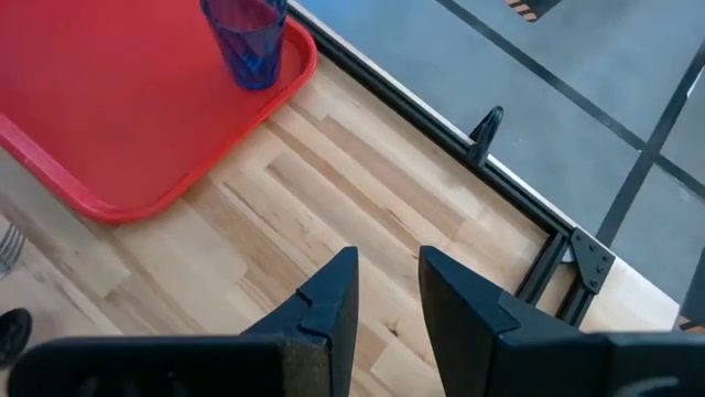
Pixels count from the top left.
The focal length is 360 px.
If I'm looking through this camera, how far away is pixel (x=553, y=119)? Report lengths in m.
1.66 m
Please estimate how far pixel (x=282, y=228) lies from pixel (x=627, y=38). Report lengths in m.
2.38 m
Checking: how far is pixel (x=562, y=258) from my camera right now? Report lengths in m.
0.44 m
What's the range from the camera to pixel (x=282, y=228)? Report lengths in m.
0.42 m
the depth at pixel (x=101, y=38)? Report lengths in m.
0.46 m
From this vantage point, how far off is pixel (x=627, y=38)? Report lengths in m.
1.95 m
Tell me the distance from the camera to pixel (x=422, y=23). Report lengths in m.
1.73 m
